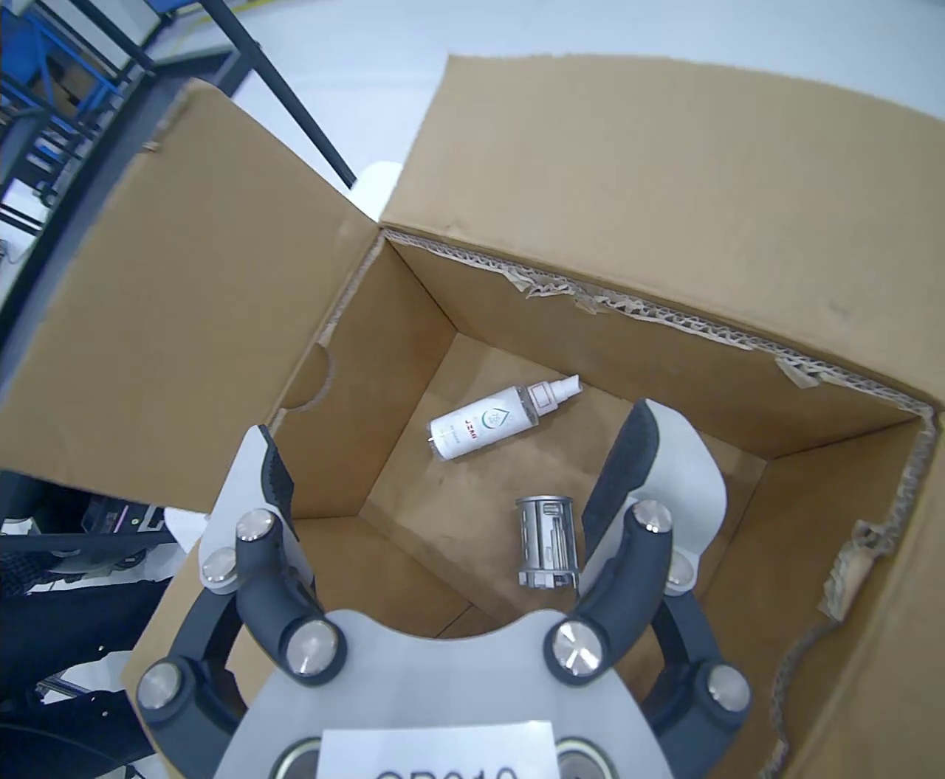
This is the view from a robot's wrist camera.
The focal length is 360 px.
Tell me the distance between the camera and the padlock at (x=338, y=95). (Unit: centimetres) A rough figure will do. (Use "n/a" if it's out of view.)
n/a
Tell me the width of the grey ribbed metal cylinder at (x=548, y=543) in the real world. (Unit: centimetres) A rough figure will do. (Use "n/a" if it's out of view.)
Looks like 4cm.
